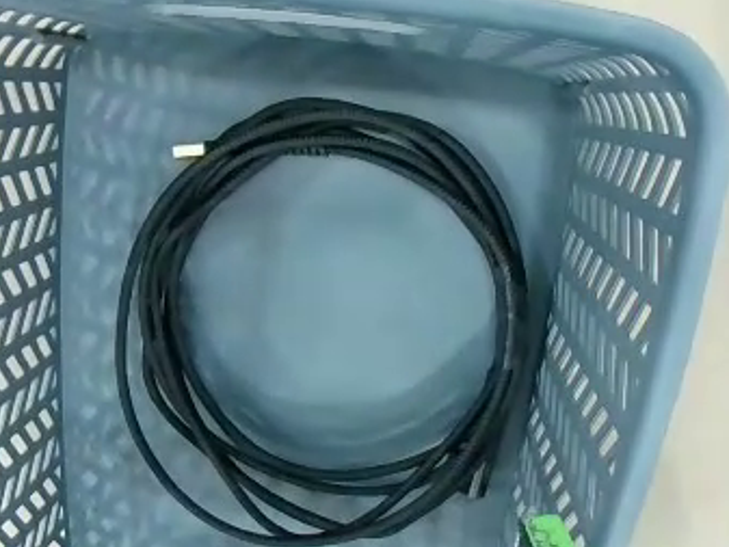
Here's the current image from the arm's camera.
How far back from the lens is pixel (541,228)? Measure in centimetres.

roughly 29.5 centimetres

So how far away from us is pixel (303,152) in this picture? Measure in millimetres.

roughly 284 millimetres

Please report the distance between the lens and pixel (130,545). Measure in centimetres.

roughly 34.7 centimetres

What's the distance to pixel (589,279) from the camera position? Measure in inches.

roughly 9.9 inches

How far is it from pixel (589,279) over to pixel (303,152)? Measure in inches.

roughly 4.4 inches

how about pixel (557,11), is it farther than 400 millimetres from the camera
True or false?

false

